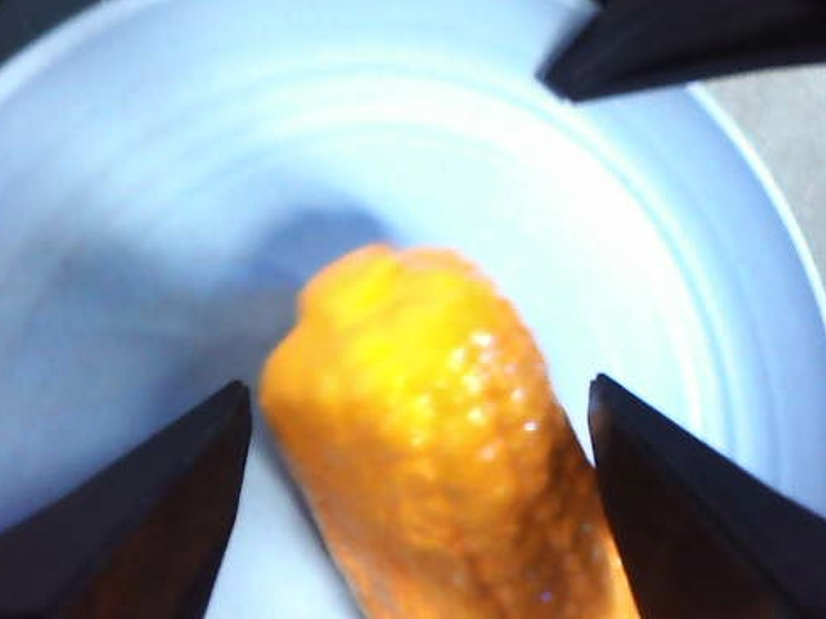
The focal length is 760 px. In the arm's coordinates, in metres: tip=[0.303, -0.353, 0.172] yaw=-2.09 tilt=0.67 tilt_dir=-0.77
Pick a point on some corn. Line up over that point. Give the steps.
Corn: pixel (444, 451)
Where the gripper would land: (428, 399)
Gap right in the image ≈ 0.000 m
Gap up in the image ≈ -0.008 m
Image right, in the arm's axes = (cos(yaw), sin(yaw)) = (cos(-2.09), sin(-2.09)) = (-0.496, -0.868)
Image up, in the arm's axes = (-sin(yaw), cos(yaw)) = (0.868, -0.496)
Move = gap right * image right + gap up * image up = 0.000 * (-0.496, -0.868) + (-0.008) * (0.868, -0.496) = (-0.007, 0.004) m
Target = tip + move = (0.303, -0.353) + (-0.007, 0.004) = (0.296, -0.349) m
Distance to move = sqrt((-0.007)^2 + 0.004^2) = 0.008 m
Already lined up (within 0.02 m)? 0.008 < 0.02, so yes
